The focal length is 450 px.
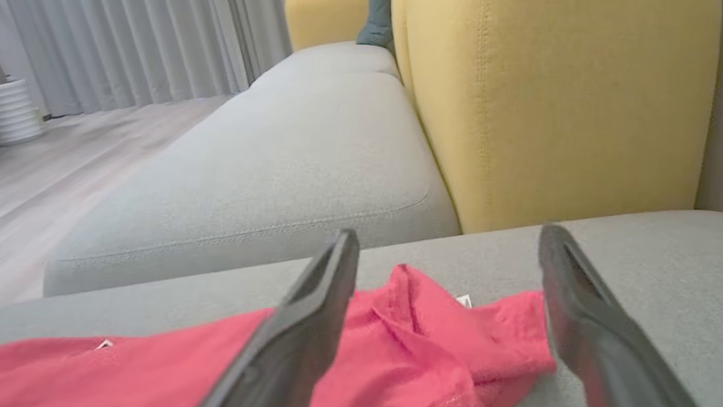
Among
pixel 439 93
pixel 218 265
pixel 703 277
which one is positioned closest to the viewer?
pixel 703 277

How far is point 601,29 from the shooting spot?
0.429 metres

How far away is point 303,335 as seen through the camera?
85 millimetres

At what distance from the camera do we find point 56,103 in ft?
12.627

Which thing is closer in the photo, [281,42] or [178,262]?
[178,262]

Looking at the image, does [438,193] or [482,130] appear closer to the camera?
[482,130]

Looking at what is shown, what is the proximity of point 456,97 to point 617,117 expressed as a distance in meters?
0.189

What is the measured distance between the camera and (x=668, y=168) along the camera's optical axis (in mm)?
489

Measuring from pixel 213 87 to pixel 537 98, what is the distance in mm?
3612

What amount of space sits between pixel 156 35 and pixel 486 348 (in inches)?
154.83

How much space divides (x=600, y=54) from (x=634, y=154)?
0.128 meters

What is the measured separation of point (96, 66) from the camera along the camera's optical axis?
372.9 cm

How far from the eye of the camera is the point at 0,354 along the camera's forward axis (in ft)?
1.022

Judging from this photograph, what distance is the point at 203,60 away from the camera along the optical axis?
3.658 m

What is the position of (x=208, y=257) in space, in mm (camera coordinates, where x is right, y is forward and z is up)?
(-190, 610, -68)

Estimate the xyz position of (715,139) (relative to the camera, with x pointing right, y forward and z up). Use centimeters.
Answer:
(44.7, 49.9, 8.2)

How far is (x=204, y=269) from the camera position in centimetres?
61.0

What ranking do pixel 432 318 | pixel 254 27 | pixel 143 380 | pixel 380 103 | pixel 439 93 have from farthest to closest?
1. pixel 254 27
2. pixel 380 103
3. pixel 439 93
4. pixel 432 318
5. pixel 143 380

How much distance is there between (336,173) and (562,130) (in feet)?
1.091

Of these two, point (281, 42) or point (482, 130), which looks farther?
point (281, 42)

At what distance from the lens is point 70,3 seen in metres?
3.555

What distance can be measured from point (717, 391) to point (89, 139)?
3290mm

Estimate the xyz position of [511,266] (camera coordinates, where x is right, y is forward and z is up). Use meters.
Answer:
(0.125, 0.360, -0.053)
